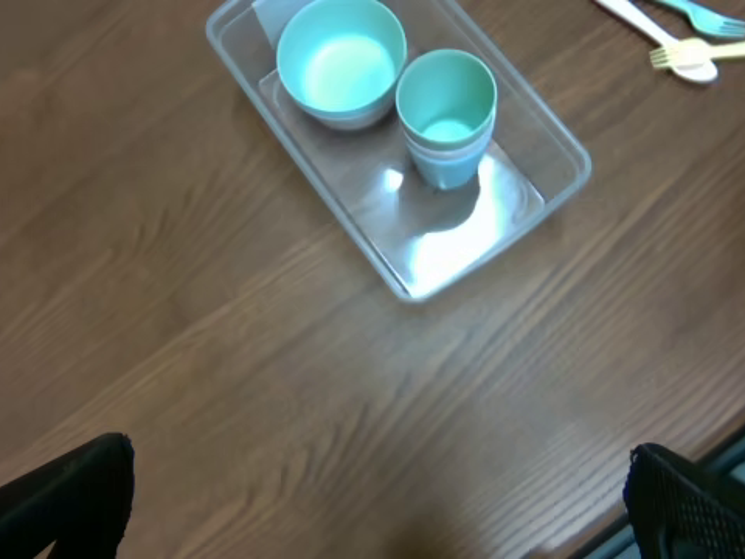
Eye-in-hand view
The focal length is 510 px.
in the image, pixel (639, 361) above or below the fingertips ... Above.
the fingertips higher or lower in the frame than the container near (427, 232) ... Lower.
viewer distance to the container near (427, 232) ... 48.9 centimeters.
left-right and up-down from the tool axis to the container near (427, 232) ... 4.4 centimeters right and 10.1 centimeters down.
